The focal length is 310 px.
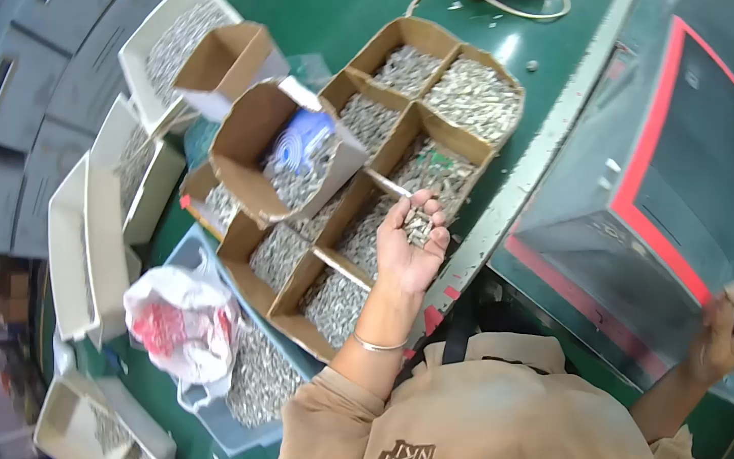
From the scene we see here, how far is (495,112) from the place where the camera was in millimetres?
402

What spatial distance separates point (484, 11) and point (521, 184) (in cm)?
39.1

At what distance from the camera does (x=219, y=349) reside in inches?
19.55

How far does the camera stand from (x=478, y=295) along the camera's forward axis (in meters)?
1.072

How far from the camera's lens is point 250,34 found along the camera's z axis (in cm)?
38.4

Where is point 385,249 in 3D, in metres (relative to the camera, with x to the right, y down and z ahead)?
(0.019, 0.020, 0.326)

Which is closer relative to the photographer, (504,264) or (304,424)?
(304,424)

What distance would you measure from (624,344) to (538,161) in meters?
0.378

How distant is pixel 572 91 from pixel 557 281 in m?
0.357

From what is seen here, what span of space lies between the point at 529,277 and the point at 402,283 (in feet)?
0.923

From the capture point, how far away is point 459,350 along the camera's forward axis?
0.394 m

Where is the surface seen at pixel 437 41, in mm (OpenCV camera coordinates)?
(111, -319, 452)

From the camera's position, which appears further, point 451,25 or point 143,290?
point 451,25

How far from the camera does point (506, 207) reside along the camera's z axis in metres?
0.476

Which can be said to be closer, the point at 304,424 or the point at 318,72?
the point at 304,424

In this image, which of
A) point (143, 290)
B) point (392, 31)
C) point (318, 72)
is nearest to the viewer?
point (143, 290)

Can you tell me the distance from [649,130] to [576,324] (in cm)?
39.6

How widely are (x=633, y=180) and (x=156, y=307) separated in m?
0.694

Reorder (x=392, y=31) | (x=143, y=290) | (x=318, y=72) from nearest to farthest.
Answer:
(x=143, y=290) < (x=392, y=31) < (x=318, y=72)

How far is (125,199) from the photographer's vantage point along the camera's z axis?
0.647 metres

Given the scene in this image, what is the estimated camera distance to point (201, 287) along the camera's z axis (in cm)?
44.4

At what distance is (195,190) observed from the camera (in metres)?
0.583

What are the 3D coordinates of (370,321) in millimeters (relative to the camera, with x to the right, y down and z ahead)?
(3, 97, 323)
